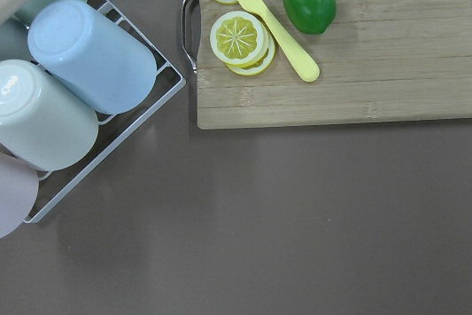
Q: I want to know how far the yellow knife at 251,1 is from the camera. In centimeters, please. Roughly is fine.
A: 45 centimeters.
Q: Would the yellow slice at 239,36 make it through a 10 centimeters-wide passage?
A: Yep.
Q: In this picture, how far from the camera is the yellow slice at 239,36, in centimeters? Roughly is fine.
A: 43 centimeters.
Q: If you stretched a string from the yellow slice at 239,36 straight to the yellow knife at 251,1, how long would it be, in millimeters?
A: 44 millimeters.
